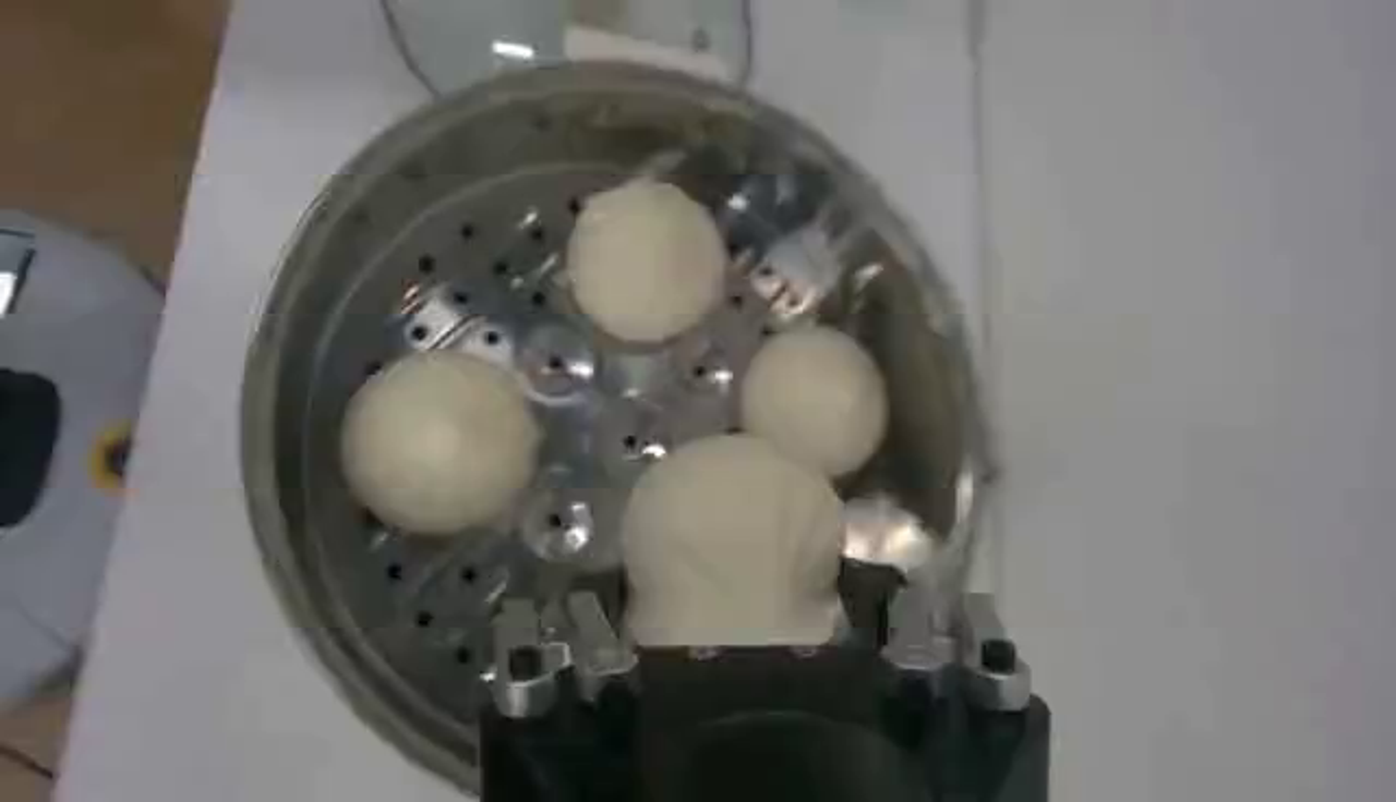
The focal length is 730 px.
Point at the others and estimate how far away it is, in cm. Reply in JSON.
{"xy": [437, 441], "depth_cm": 26.8}
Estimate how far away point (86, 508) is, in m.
0.89
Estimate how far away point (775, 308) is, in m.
0.38
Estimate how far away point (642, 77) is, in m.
0.31
